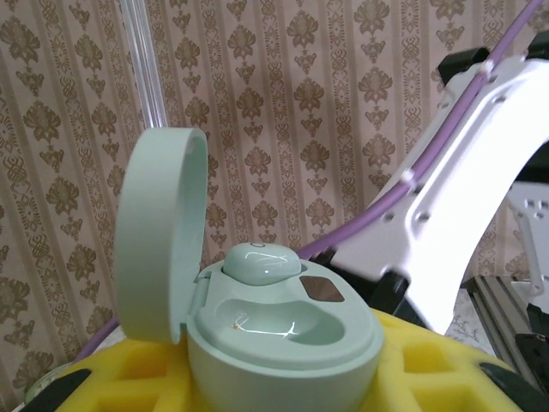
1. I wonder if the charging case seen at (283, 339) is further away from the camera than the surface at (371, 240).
no
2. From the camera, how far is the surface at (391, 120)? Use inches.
27.5 inches
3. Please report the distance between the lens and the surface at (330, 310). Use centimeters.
6.7 centimeters
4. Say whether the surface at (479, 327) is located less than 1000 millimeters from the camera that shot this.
yes
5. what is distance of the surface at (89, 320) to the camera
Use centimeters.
66.6 centimeters
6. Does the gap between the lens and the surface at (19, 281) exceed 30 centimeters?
yes
